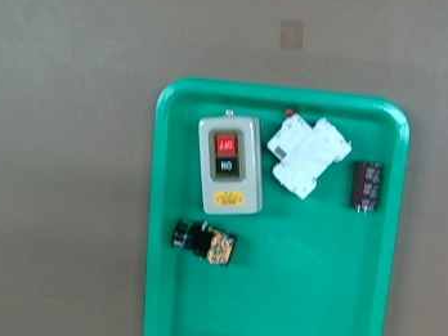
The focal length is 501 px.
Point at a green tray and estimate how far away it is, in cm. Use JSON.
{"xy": [265, 328], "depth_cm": 58.0}
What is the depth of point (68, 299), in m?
0.589
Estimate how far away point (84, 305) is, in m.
0.589
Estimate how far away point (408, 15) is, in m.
0.505
